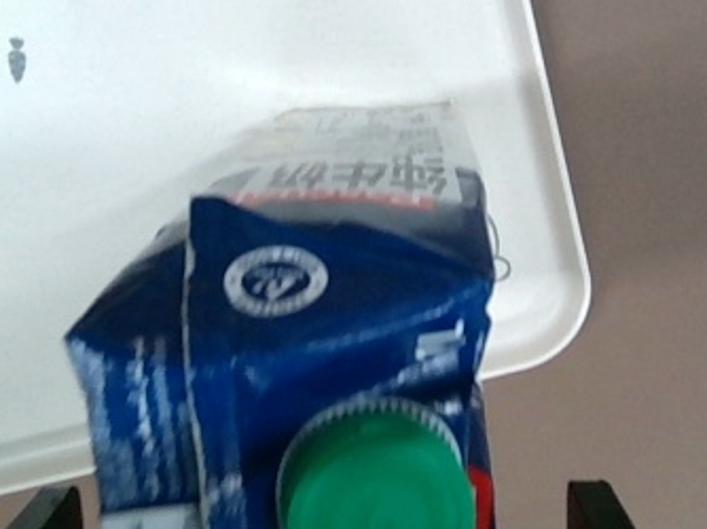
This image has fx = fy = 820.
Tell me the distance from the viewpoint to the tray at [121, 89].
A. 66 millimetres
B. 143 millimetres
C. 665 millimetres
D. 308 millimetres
D. 308 millimetres

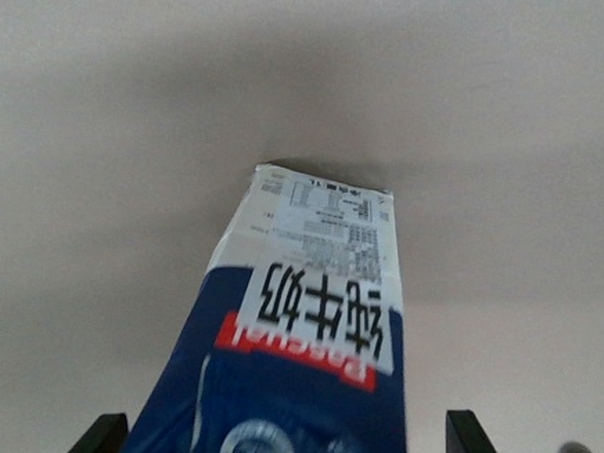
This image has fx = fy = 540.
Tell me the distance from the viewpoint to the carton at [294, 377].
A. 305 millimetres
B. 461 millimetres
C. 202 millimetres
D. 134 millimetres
D. 134 millimetres

